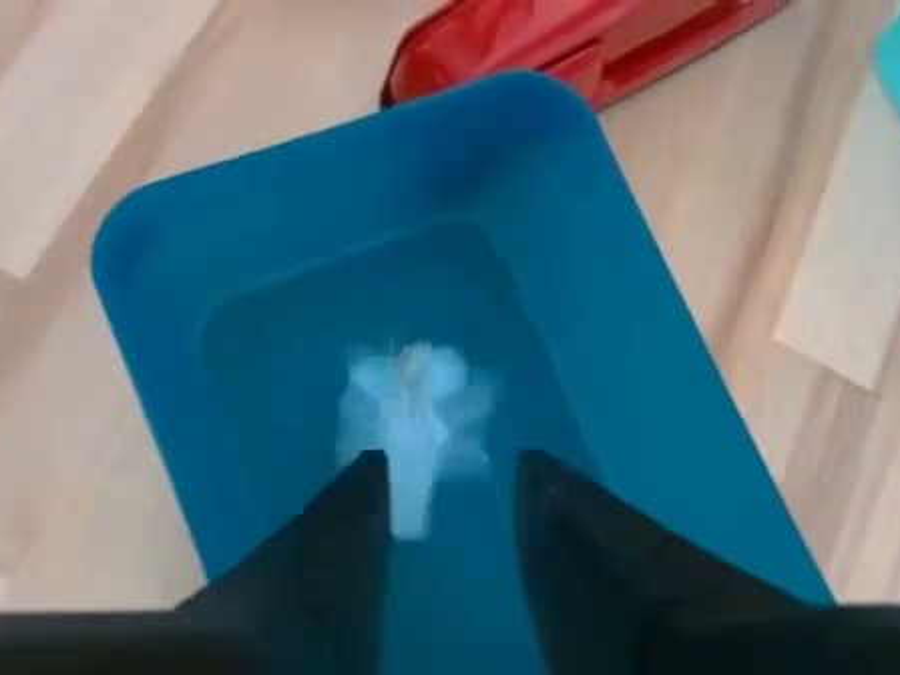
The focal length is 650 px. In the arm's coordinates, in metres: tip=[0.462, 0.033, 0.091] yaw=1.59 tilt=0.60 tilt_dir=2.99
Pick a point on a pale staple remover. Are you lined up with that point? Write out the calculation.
Pale staple remover: pixel (410, 418)
Spot straight below the gripper: (392, 495)
Gap right in the image ≈ 0.005 m
Gap up in the image ≈ 0.024 m
Image right, in the arm's axes = (cos(yaw), sin(yaw)) = (cos(1.59), sin(1.59)) = (-0.019, 1.000)
Image up, in the arm's axes = (-sin(yaw), cos(yaw)) = (-1.000, -0.019)
Move = gap right × image right + gap up × image up = 0.005 × (-0.019, 1.000) + 0.024 × (-1.000, -0.019) = (-0.024, 0.005) m
Target = tip + move = (0.462, 0.033) + (-0.024, 0.005) = (0.438, 0.038) m
Length of the move = √((-0.024)² + 0.005²) = 0.025 m
Lined up (within 0.02 m)? 0.025 ≥ 0.02, so no
